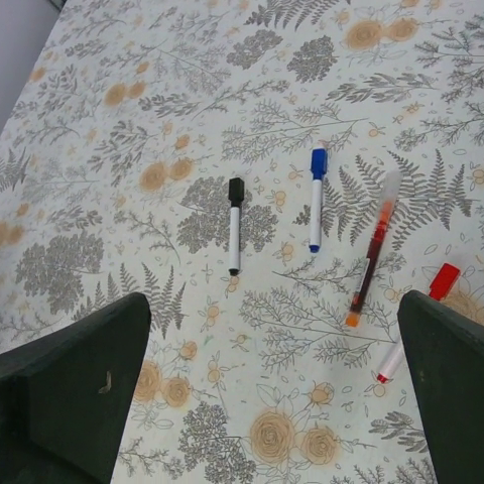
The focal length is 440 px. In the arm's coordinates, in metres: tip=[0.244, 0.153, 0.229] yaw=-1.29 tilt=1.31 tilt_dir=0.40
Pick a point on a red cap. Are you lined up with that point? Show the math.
Red cap: at (446, 279)
Spot straight below the gripper: (395, 373)
Offset right in the image ≈ 0.046 m
Offset up in the image ≈ 0.067 m
Image right, in the arm's axes = (cos(yaw), sin(yaw)) = (cos(-1.29), sin(-1.29)) = (0.277, -0.961)
Image up, in the arm's axes = (-sin(yaw), cos(yaw)) = (0.961, 0.277)
Move = offset right × image right + offset up × image up = 0.046 × (0.277, -0.961) + 0.067 × (0.961, 0.277) = (0.077, -0.026) m
Goal = tip + move = (0.244, 0.153) + (0.077, -0.026) = (0.321, 0.127) m
Length of the move = √(0.077² + (-0.026)²) = 0.081 m
Lined up (within 0.02 m)? 0.081 ≥ 0.02, so no
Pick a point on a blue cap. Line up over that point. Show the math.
Blue cap: at (319, 161)
Spot straight below the gripper: (395, 373)
Offset right in the image ≈ -0.050 m
Offset up in the image ≈ 0.200 m
Image right, in the arm's axes = (cos(yaw), sin(yaw)) = (cos(-1.29), sin(-1.29)) = (0.277, -0.961)
Image up, in the arm's axes = (-sin(yaw), cos(yaw)) = (0.961, 0.277)
Move = offset right × image right + offset up × image up = -0.050 × (0.277, -0.961) + 0.200 × (0.961, 0.277) = (0.178, 0.103) m
Goal = tip + move = (0.244, 0.153) + (0.178, 0.103) = (0.422, 0.256) m
Length of the move = √(0.178² + 0.103²) = 0.206 m
Already lined up (within 0.02 m)? 0.206 ≥ 0.02, so no
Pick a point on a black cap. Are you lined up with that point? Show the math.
Black cap: at (236, 190)
Spot straight below the gripper: (395, 373)
Offset right in the image ≈ -0.140 m
Offset up in the image ≈ 0.190 m
Image right, in the arm's axes = (cos(yaw), sin(yaw)) = (cos(-1.29), sin(-1.29)) = (0.277, -0.961)
Image up, in the arm's axes = (-sin(yaw), cos(yaw)) = (0.961, 0.277)
Move = offset right × image right + offset up × image up = -0.140 × (0.277, -0.961) + 0.190 × (0.961, 0.277) = (0.144, 0.187) m
Goal = tip + move = (0.244, 0.153) + (0.144, 0.187) = (0.388, 0.340) m
Length of the move = √(0.144² + 0.187²) = 0.236 m
Lined up (within 0.02 m)? 0.236 ≥ 0.02, so no
